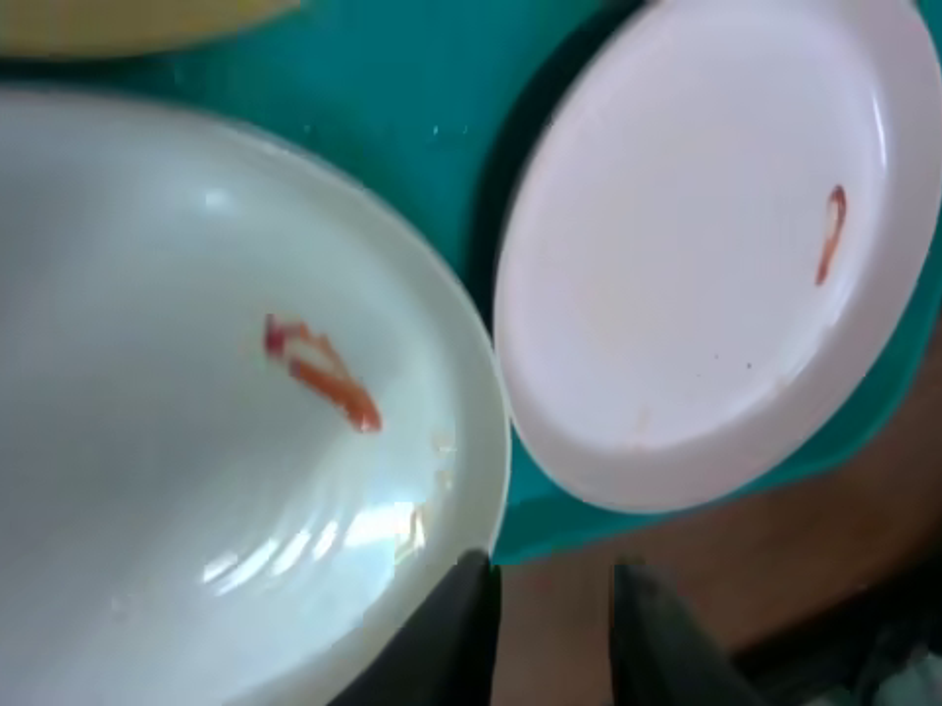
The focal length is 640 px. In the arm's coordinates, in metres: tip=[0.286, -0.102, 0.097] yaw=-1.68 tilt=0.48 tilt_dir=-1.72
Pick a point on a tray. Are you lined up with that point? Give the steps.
Tray: pixel (383, 81)
Spot straight below the gripper: (389, 337)
Offset right in the picture ≈ 0.007 m
Offset up in the picture ≈ 0.062 m
Picture right, in the arm's axes = (cos(yaw), sin(yaw)) = (cos(-1.68), sin(-1.68)) = (-0.109, -0.994)
Picture up, in the arm's axes = (-sin(yaw), cos(yaw)) = (0.994, -0.109)
Move = offset right × picture right + offset up × picture up = 0.007 × (-0.109, -0.994) + 0.062 × (0.994, -0.109) = (0.061, -0.014) m
Goal = tip + move = (0.286, -0.102) + (0.061, -0.014) = (0.347, -0.116) m
Length of the move = √(0.061² + (-0.014)²) = 0.063 m
Lined up (within 0.02 m)? 0.063 ≥ 0.02, so no
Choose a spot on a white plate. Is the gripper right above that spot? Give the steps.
White plate: pixel (750, 106)
Spot straight below the gripper: (389, 337)
Offset right in the picture ≈ 0.124 m
Offset up in the picture ≈ 0.052 m
Picture right, in the arm's axes = (cos(yaw), sin(yaw)) = (cos(-1.68), sin(-1.68)) = (-0.109, -0.994)
Picture up, in the arm's axes = (-sin(yaw), cos(yaw)) = (0.994, -0.109)
Move = offset right × picture right + offset up × picture up = 0.124 × (-0.109, -0.994) + 0.052 × (0.994, -0.109) = (0.038, -0.129) m
Goal = tip + move = (0.286, -0.102) + (0.038, -0.129) = (0.324, -0.231) m
Length of the move = √(0.038² + (-0.129)²) = 0.134 m
Lined up (within 0.02 m)? 0.134 ≥ 0.02, so no
